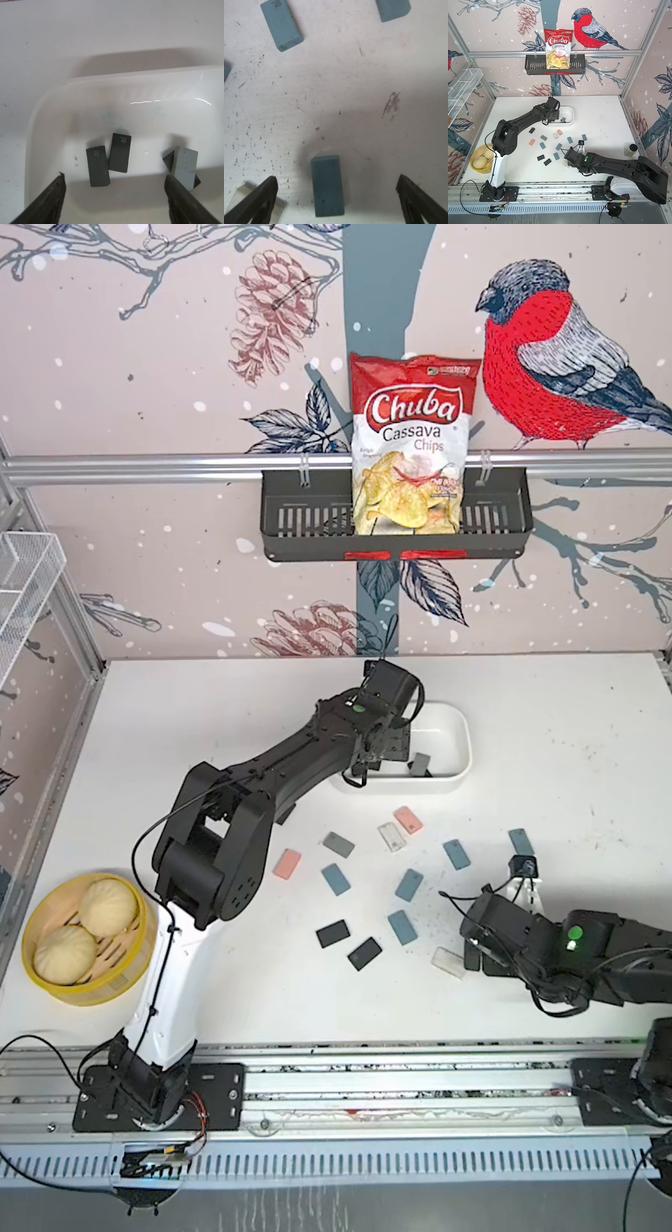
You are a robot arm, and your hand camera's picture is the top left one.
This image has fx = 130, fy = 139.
**Question:** Which way must you shift to be aligned with the grey-blue eraser at (184, 166): left or right?
**Answer:** right

**Question:** Along the approach axis, how far is the grey-blue eraser at (184, 166) ahead of the jaws (millimeters)? Leave out the unit.
**Answer:** 43

